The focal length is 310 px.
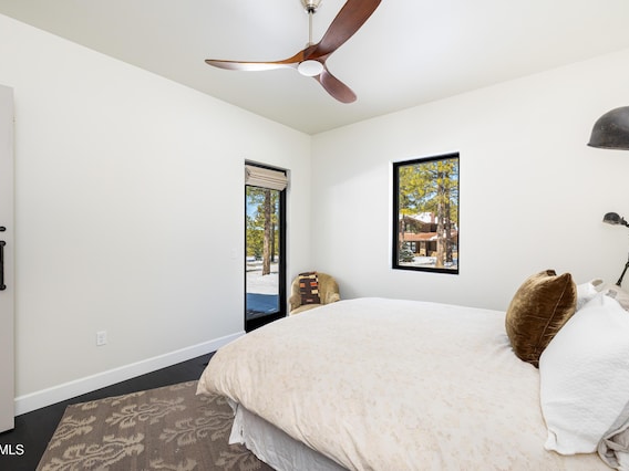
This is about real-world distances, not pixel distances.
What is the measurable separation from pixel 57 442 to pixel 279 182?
10.2 feet

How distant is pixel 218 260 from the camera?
3273 millimetres

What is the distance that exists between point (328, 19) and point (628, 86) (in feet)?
7.60

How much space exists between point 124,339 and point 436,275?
3.01 metres

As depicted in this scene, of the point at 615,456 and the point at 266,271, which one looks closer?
the point at 615,456

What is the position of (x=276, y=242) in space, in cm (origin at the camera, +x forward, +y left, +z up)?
(410, 51, -9)

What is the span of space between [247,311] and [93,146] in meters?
2.32

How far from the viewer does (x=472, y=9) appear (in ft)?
6.58

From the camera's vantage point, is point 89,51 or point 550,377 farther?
point 89,51

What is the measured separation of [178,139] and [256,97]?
91cm

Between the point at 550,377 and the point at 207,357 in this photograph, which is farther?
the point at 207,357

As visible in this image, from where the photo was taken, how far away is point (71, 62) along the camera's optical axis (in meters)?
2.26

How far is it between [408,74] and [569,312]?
2261mm

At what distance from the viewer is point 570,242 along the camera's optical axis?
2642 millimetres

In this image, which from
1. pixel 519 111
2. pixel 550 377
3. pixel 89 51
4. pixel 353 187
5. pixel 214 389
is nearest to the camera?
pixel 550 377

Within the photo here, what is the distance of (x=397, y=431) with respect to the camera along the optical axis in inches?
41.2

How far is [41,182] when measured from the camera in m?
2.13

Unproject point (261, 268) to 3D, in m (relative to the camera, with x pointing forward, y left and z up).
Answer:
(3.93, 0.67, -0.41)

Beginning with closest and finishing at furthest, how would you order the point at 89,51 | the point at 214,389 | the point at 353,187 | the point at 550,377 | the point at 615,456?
the point at 615,456
the point at 550,377
the point at 214,389
the point at 89,51
the point at 353,187

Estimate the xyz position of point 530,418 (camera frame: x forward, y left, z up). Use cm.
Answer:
(101, -68, -57)

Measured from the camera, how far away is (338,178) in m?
4.09

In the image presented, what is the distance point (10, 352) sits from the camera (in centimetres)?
188

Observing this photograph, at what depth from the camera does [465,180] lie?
3151 mm
